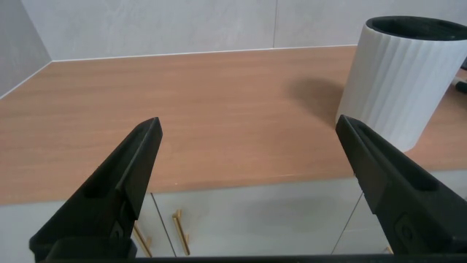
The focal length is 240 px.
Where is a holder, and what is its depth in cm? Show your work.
Pixel: (401, 77)
Endpoints: (356, 51), (444, 93)
Size in the image = sqrt((444 - 356)**2 + (93 - 51)**2) = 98 px
Physical size ~ 14.8 cm
Depth = focal length * physical size / size in the image = 240 * 14.8 / 98 = 36.2 cm
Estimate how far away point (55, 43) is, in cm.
76.8
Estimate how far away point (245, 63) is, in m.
0.76
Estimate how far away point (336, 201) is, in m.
0.47
